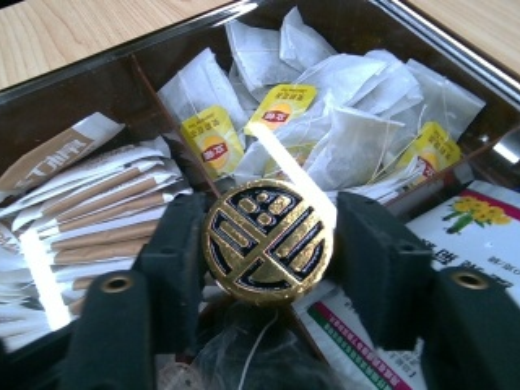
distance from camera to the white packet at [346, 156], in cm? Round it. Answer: 14 cm
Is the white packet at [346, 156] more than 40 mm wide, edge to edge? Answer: No
